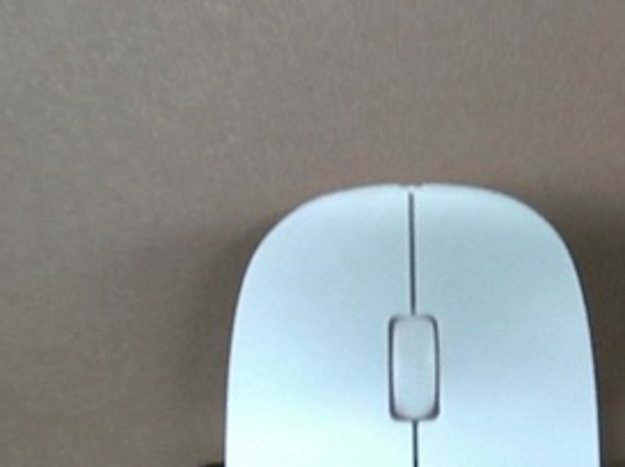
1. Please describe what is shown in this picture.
The picture shows part of a white computer mouse with a scroll wheel resting on a plain brown surface.
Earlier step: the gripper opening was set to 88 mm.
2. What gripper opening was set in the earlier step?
88 mm
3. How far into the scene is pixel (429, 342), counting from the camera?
approximately 13.4cm
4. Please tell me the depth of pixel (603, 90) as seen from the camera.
approximately 14.4cm
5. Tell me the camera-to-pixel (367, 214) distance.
approximately 14.0cm
